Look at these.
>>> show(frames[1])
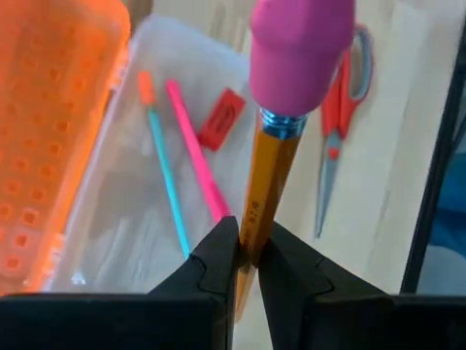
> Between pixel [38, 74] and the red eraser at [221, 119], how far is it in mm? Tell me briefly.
Approximately 138 millimeters.
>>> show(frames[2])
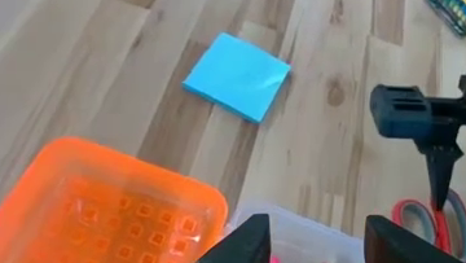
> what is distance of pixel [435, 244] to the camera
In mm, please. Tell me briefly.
Its depth is about 337 millimeters.
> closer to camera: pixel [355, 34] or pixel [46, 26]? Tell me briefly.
Pixel [46, 26].
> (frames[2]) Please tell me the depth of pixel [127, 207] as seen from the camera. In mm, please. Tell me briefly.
Somewhere near 321 millimeters.
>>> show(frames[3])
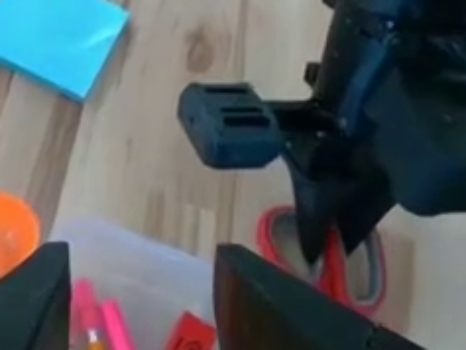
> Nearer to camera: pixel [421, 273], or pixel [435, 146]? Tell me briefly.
Pixel [435, 146] is nearer.
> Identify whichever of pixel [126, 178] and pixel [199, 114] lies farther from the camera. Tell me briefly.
My answer is pixel [126, 178].
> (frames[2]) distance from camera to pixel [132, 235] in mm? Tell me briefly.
Close to 311 millimeters.
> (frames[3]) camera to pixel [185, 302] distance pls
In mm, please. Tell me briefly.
It's about 333 millimeters away.
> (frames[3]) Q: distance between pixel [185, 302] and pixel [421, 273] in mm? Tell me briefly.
They're about 153 millimeters apart.
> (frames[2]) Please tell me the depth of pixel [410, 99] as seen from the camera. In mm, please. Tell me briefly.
Around 285 millimeters.
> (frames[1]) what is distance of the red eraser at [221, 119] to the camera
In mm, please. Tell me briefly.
Depth: 257 millimeters.
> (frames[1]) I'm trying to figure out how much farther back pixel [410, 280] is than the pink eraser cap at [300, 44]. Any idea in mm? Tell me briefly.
Roughly 308 millimeters.
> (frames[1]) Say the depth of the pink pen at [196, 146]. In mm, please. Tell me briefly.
251 millimeters from the camera.
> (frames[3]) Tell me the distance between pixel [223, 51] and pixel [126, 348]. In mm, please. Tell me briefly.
About 214 millimeters, straight-line.
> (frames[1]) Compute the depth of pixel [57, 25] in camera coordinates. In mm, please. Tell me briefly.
The camera is 222 millimeters from pixel [57, 25].
